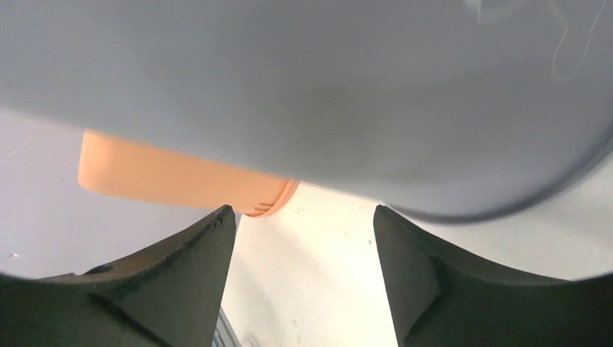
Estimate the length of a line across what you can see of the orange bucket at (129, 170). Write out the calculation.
True size ~ 24.6 cm
Opposite edges: (80, 158), (280, 207)
Size in the image = sqrt((280 - 80)**2 + (207 - 158)**2) = 206 px
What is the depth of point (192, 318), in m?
0.095
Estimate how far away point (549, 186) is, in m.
0.202
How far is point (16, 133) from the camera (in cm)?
42.2
